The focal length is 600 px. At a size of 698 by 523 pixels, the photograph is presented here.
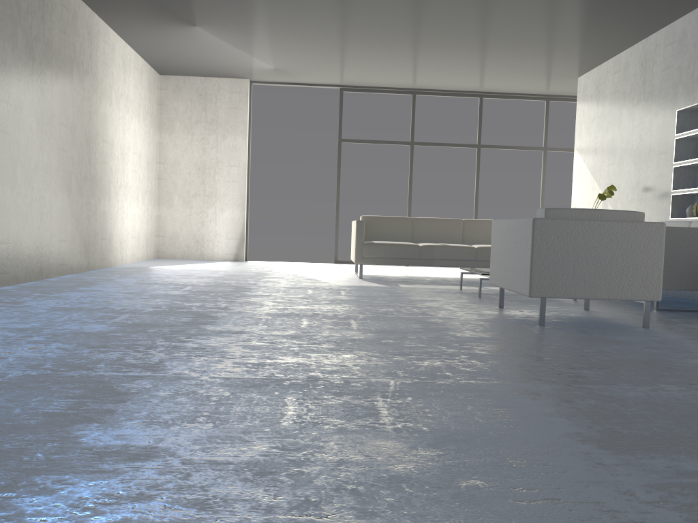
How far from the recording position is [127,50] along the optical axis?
269 inches

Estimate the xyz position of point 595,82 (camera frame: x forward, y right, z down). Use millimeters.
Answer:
(7113, 2900, -2106)

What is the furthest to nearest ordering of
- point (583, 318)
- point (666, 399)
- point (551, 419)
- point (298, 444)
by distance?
point (583, 318) > point (666, 399) > point (551, 419) > point (298, 444)

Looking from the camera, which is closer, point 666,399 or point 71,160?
point 666,399

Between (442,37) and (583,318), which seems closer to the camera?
(583,318)

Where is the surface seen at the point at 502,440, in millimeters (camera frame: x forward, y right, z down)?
(1452, 368, 432)

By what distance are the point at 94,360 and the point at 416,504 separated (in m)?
1.46

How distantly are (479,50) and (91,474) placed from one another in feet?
20.9

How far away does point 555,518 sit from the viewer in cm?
106

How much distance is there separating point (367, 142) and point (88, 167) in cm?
396

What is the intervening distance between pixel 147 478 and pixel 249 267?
603 cm

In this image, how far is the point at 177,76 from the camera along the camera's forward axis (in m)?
8.21

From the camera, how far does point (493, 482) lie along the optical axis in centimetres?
121

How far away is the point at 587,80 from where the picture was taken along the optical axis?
7338 mm

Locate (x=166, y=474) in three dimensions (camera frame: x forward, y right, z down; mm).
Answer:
(1192, -360, 420)

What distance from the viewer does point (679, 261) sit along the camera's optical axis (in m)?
4.16

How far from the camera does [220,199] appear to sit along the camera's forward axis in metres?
8.33

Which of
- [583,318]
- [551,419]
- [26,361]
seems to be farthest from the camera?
[583,318]

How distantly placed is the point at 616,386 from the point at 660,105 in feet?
15.2

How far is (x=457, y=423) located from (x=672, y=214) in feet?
15.8

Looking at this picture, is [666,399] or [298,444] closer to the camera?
[298,444]

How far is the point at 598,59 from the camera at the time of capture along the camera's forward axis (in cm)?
679

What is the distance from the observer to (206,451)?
132 cm
